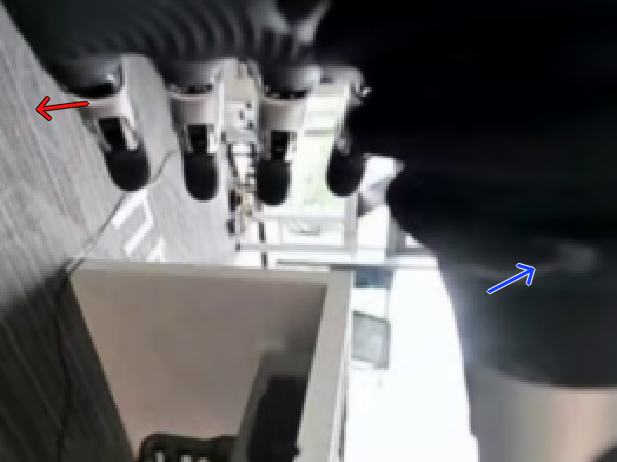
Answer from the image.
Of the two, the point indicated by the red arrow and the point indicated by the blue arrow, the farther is the point indicated by the red arrow.
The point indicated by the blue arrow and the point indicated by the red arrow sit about 1223 mm from each other.
